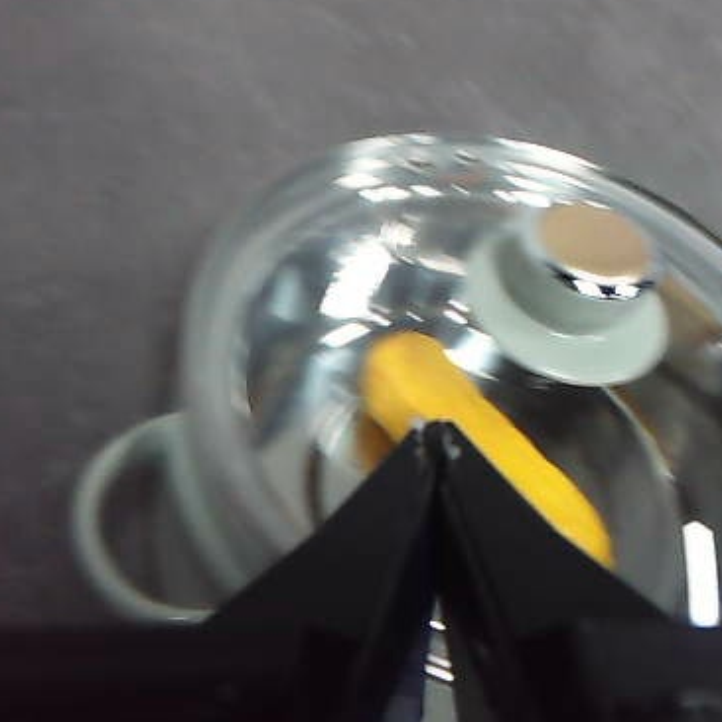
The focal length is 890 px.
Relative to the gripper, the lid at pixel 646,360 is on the right.
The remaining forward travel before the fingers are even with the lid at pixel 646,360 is 139 mm.
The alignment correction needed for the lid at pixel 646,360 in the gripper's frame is 66 mm right and 53 mm down.
